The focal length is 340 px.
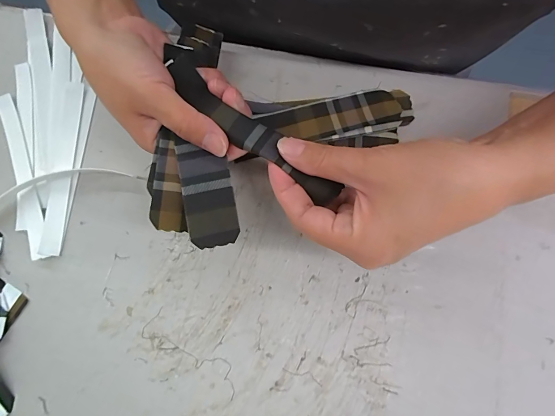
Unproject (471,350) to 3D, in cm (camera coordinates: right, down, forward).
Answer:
(14.5, 10.5, 28.0)

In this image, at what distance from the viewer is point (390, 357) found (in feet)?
0.901

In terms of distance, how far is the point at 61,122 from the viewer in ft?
0.885

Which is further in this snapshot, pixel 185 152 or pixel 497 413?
pixel 497 413

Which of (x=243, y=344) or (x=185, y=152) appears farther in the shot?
(x=243, y=344)

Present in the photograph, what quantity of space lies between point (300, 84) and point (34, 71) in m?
0.229

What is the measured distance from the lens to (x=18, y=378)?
0.252m

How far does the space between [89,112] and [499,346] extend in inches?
14.76

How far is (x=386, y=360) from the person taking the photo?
0.899ft

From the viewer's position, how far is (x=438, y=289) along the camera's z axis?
0.921 ft

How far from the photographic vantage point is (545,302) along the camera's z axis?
287mm

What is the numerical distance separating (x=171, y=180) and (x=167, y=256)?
82 mm

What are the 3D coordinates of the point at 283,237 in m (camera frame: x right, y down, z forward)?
(0.003, 0.023, 0.278)

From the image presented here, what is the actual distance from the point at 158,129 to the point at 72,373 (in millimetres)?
193

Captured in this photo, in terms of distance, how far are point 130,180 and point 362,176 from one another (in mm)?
189

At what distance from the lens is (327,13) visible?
216 millimetres

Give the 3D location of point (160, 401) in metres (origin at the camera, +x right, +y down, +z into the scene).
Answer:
(-0.087, 0.141, 0.259)

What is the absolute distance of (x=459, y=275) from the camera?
0.283 m

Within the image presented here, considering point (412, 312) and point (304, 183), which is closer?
point (304, 183)

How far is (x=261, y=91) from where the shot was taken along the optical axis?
0.289m

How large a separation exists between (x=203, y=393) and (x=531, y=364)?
0.809 ft
